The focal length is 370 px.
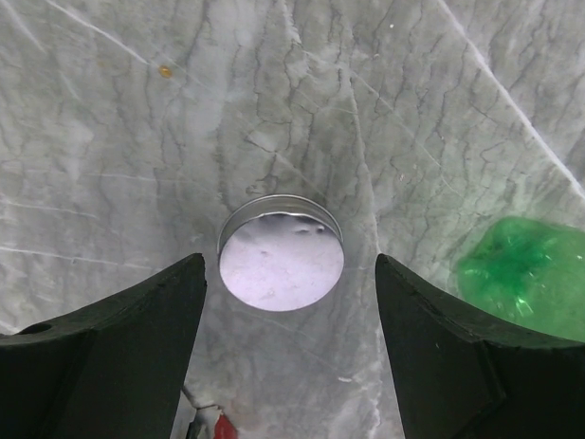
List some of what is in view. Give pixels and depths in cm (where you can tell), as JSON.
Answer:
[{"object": "green bottle", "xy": [537, 276], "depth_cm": 18.1}, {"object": "clear round cap", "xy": [281, 249]}]

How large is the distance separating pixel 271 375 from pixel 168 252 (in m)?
0.10

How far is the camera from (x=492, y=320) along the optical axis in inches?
3.21

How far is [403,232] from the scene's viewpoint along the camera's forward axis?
0.543ft

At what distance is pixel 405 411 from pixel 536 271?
0.12m

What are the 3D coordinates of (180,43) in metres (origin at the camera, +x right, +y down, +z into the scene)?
(-0.036, -0.057, 0.120)

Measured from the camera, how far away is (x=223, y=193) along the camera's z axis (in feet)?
0.49

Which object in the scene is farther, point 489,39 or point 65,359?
point 489,39

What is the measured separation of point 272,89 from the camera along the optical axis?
129 mm

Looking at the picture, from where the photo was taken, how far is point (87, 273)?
0.534ft

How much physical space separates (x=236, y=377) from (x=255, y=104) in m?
0.15

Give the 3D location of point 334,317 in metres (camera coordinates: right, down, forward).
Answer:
(0.021, 0.050, 0.189)

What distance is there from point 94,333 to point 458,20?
0.455ft

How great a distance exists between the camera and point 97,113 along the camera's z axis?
5.06 inches

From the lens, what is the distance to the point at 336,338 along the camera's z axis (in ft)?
0.65

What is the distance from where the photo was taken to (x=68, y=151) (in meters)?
0.14

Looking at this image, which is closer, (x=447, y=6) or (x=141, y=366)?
(x=141, y=366)

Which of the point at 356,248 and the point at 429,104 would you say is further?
the point at 356,248
